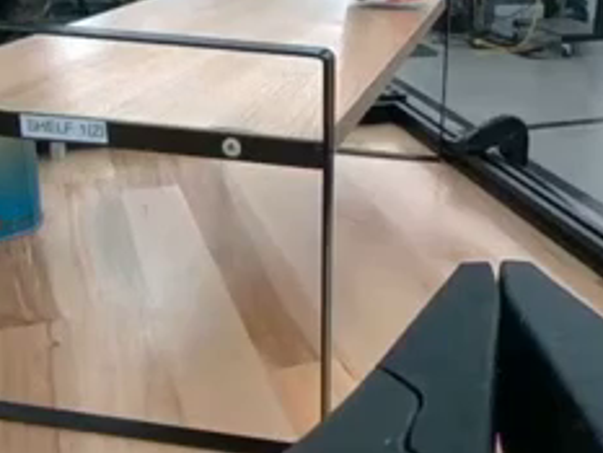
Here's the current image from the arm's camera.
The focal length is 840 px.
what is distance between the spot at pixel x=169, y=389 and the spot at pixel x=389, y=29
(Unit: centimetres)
23.9cm
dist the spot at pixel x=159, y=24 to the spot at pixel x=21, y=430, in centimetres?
23.8cm
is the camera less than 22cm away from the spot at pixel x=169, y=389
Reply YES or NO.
NO
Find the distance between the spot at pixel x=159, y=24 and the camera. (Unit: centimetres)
50.8cm
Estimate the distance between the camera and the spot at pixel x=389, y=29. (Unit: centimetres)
50.1cm
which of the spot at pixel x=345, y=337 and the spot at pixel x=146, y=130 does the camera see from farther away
the spot at pixel x=345, y=337
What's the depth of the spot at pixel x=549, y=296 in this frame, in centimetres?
9.1cm
